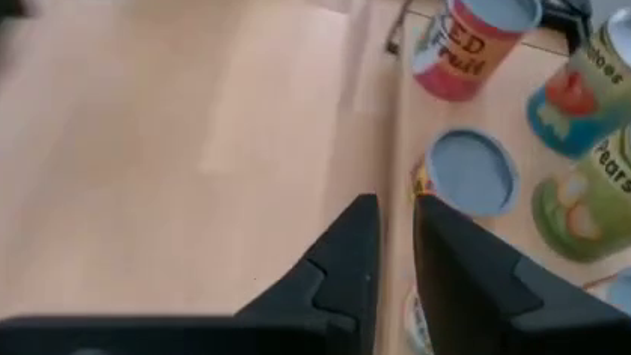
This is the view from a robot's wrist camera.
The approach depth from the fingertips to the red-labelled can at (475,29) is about 23 centimetres.
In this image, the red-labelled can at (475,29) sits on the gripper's right.
